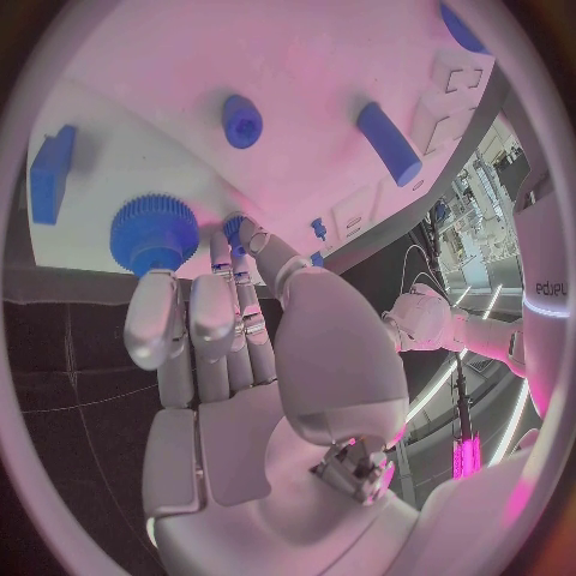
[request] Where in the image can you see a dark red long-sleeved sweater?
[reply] I can't find the dark red long-sleeved sweater in this picture.
[request] whats closer to the camera pixel 355,127 or pixel 281,208
[reply] pixel 355,127
[request] Point to a blue gear.
[reply] 153,231
